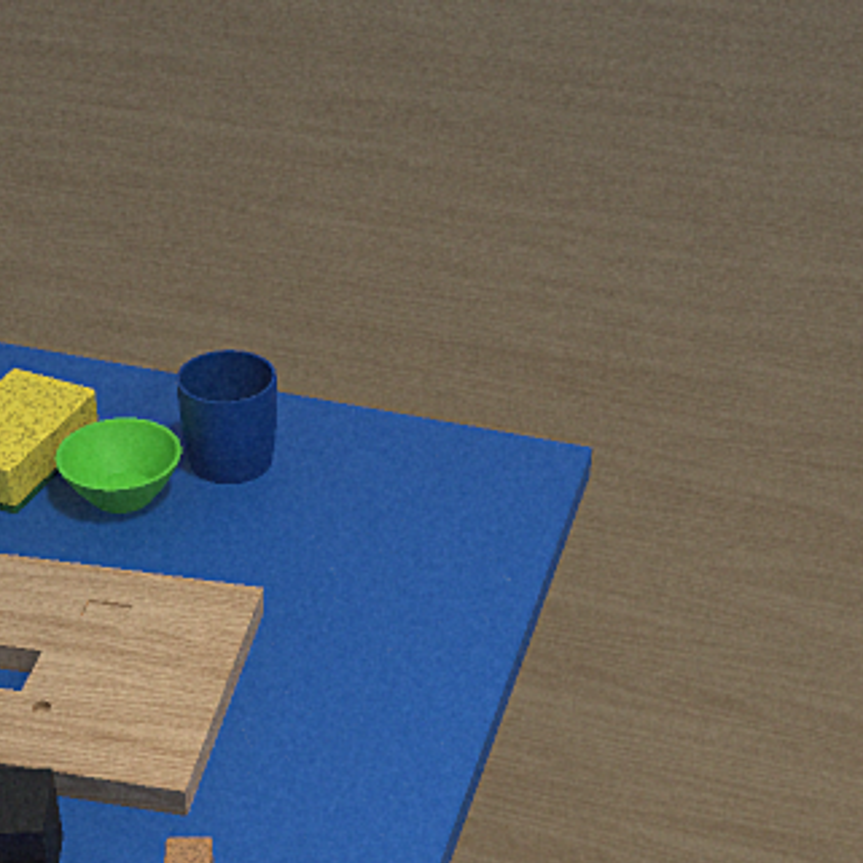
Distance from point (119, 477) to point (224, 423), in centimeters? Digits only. 9.6
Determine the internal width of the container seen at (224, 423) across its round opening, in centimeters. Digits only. 6.6
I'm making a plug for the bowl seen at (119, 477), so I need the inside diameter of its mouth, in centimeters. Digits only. 8.2
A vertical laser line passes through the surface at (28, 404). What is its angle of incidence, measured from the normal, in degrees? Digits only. 0
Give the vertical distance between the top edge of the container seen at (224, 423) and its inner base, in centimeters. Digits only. 7.0
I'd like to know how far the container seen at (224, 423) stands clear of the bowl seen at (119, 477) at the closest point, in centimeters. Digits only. 0.8
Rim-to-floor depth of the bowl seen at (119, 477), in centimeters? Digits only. 3.3
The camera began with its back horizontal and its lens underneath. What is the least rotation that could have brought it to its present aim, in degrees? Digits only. 56
